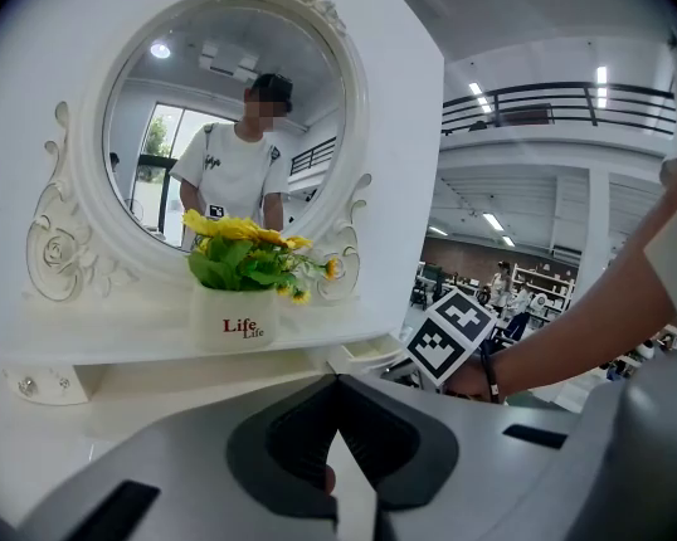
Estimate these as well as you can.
1. Find the real distance, not the image one, between the surface at (210, 381) and the surface at (428, 274). Tell me briefly.
About 562.3 cm apart.
2. Am I right that the surface at (409, 354) is closer to the camera than the surface at (380, 198), or not?
yep
3. Find the distance between the surface at (423, 127) and the camera. Tell me briefly.
It's about 55.5 cm away.
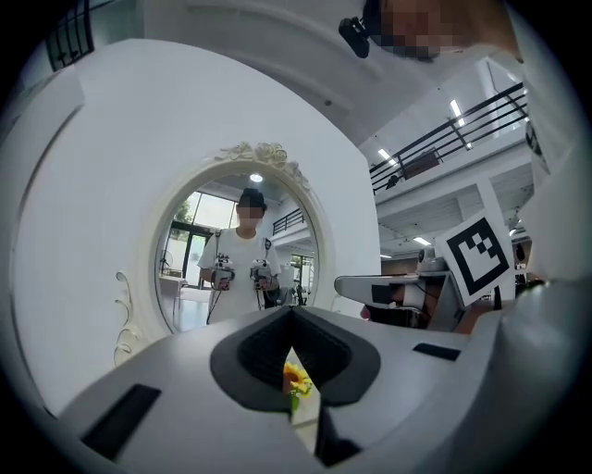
4. Find the real distance, not the image one, between the surface at (296, 183) and the surface at (313, 274). Tell me briefly.
About 30.0 cm apart.
5. Am I right that the surface at (333, 171) is closer to the camera than the surface at (367, 280), or not?
nope
6. Find the distance between the surface at (313, 274) and the camera. Tell me briefly.
It's about 44.4 cm away.
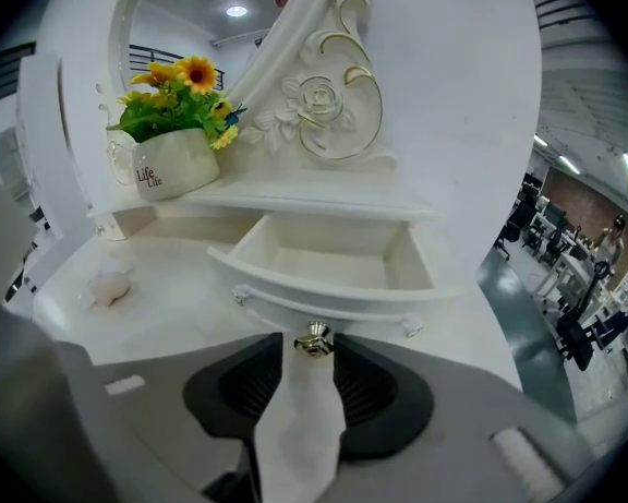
7. Find the real distance, not the image one, between the surface at (174, 170) and the surface at (385, 176). Tell me briefly.
About 28.3 cm apart.
8. Am I right that the surface at (278, 126) is closer to the camera than the surface at (219, 313), or not?
nope
9. Find the distance between the surface at (198, 187) and the camera. Tell me briefly.
It's about 17.7 cm away.
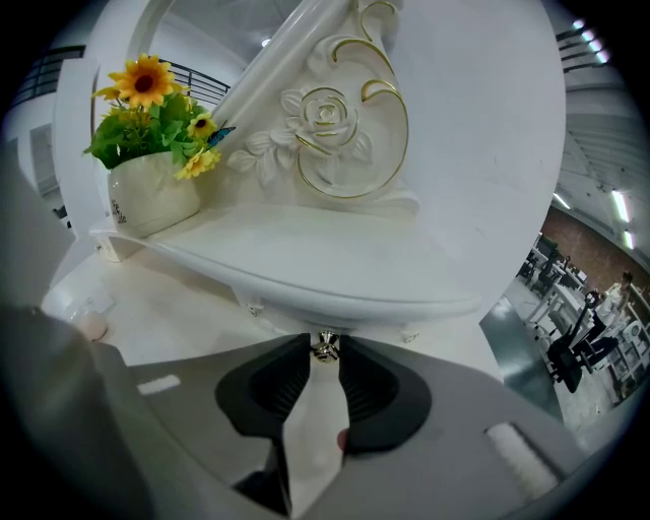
10. Find the real distance, not the image one, between the surface at (311, 333) and the surface at (226, 133). Tell me briefly.
About 22.0 cm apart.
11. Am I right that the surface at (218, 236) is closer to the camera than the surface at (391, 351), or not?
nope
12. Find the distance between the surface at (408, 172) and the camera. Tell me briefly.
It's about 14.5 cm away.
